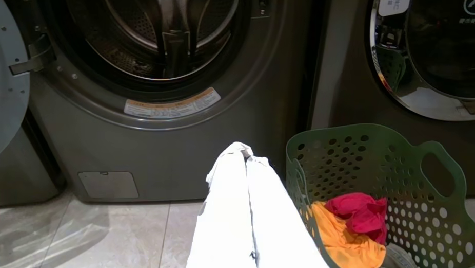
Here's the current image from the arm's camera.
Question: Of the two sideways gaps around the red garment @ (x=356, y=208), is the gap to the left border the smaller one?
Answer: No

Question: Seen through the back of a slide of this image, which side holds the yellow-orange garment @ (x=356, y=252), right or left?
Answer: Left

